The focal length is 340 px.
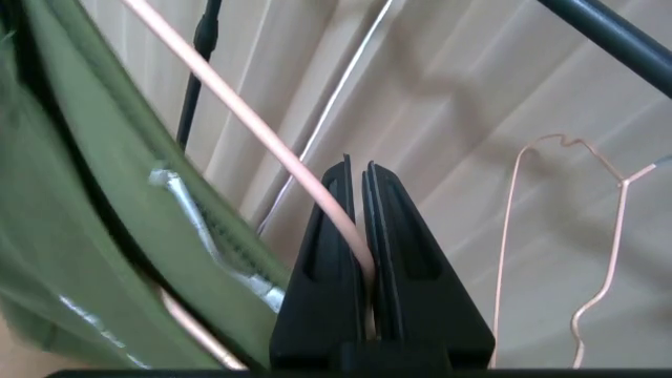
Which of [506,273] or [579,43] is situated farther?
[506,273]

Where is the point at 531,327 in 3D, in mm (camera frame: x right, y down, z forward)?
(403, 285, 694)

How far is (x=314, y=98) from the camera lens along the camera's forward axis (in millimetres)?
686

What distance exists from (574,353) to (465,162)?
0.458 metres

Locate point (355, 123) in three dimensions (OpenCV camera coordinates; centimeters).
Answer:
(4.0, -12.7, 67.1)

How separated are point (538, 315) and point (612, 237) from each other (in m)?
0.231

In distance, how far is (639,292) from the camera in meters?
0.546

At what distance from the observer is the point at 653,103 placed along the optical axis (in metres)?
0.419

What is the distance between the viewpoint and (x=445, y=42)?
0.516 meters

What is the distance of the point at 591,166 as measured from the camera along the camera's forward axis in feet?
1.608

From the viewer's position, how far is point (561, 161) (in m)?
0.509

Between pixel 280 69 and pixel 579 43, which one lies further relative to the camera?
pixel 280 69

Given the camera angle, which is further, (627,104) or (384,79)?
(384,79)

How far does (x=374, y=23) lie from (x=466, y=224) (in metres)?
0.396

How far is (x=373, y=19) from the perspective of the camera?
1.802 ft

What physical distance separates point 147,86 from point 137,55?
9.3cm

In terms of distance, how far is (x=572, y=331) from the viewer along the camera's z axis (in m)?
0.637

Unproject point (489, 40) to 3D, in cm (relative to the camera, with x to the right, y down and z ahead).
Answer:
(22.0, -20.9, 48.2)

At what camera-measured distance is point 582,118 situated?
0.467 meters

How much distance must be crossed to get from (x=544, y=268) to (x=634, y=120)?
0.935 ft

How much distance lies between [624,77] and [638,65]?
23.2 cm
